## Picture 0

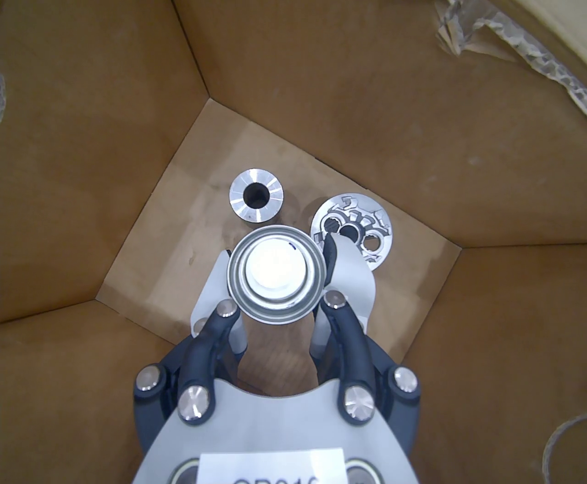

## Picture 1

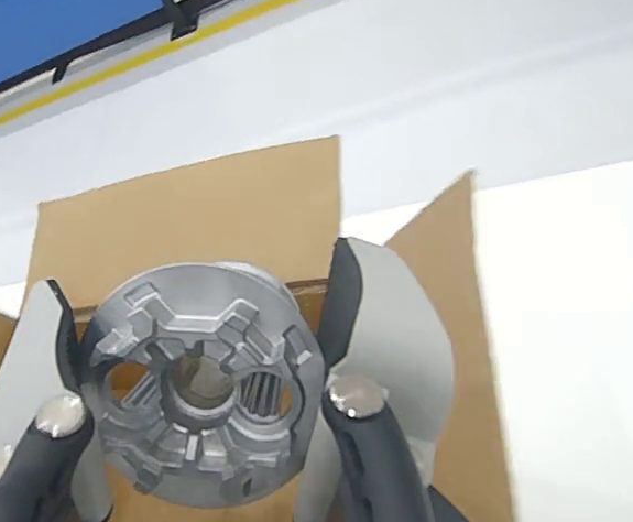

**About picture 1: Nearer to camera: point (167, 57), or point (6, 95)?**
It looks like point (167, 57) is nearer.

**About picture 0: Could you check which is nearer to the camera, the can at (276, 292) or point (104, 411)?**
I'd say the can at (276, 292).

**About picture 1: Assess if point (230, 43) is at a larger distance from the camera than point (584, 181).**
Yes.

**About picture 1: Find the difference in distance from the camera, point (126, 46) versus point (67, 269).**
203 cm, approximately.

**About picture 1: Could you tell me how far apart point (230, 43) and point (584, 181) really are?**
It's about 194 cm.

